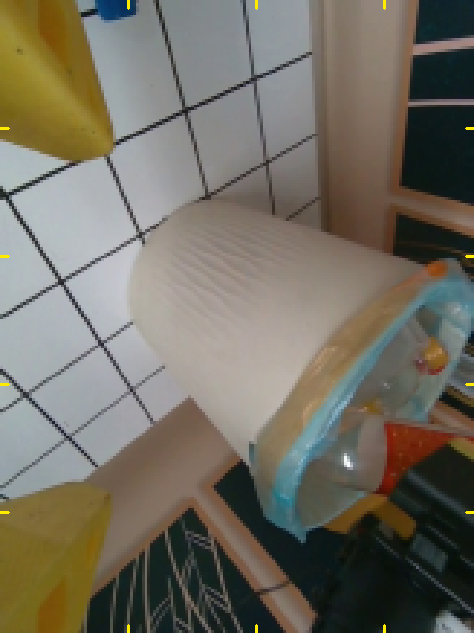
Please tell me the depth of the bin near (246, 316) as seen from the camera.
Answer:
Roughly 32.0 cm
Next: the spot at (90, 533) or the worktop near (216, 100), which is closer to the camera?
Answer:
The spot at (90, 533)
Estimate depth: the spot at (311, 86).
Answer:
Roughly 50.7 cm
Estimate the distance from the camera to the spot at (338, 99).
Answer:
Roughly 53.6 cm
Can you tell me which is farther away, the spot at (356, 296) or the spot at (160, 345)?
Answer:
The spot at (160, 345)
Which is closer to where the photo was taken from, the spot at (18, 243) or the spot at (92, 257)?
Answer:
The spot at (18, 243)
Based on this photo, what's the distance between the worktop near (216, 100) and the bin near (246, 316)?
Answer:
Roughly 26.6 cm
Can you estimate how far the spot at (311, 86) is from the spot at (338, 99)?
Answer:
Roughly 5.2 cm
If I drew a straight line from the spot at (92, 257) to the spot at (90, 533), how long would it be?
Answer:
Roughly 38.1 cm
